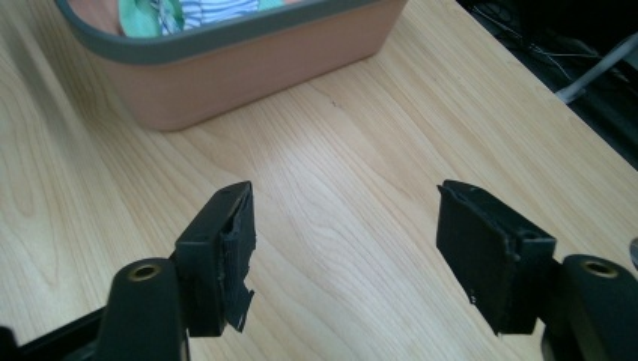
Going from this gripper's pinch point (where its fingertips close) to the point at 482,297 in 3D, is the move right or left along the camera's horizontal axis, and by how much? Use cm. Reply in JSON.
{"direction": "right", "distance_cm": 3.0}

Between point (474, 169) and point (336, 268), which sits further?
point (474, 169)

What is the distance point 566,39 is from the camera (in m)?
1.663

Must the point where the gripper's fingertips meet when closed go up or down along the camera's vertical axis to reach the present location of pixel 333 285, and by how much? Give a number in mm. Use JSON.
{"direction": "down", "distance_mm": 63}

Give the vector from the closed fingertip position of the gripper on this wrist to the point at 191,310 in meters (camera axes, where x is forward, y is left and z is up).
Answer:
(-0.044, 0.036, -0.021)

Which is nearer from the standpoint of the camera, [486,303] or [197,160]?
[486,303]

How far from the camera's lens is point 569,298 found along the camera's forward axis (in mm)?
60

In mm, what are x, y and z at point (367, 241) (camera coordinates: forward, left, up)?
(237, -36, -44)

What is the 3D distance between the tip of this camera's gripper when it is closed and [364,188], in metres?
0.147

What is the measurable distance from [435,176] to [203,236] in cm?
24.2

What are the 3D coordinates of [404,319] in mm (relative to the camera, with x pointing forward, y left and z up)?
(216, -57, -93)

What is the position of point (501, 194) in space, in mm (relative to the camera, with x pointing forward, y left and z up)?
(283, -160, -13)

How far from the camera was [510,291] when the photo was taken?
0.068 metres

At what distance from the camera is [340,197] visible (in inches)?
9.78

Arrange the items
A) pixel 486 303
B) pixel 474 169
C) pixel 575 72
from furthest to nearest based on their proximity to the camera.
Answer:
pixel 575 72 → pixel 474 169 → pixel 486 303

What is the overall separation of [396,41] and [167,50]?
25.5cm

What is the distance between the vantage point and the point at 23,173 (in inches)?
8.23

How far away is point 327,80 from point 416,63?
0.343 feet

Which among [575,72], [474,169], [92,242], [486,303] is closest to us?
[486,303]

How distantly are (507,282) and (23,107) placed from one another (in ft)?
1.000

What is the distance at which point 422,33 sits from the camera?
1.200 feet

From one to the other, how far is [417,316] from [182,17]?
0.931 feet

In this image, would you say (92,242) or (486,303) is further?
(92,242)

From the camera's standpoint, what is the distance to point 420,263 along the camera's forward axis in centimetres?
23.7

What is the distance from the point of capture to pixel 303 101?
0.284 m

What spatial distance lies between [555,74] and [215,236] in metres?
1.950

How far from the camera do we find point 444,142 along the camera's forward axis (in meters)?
0.298
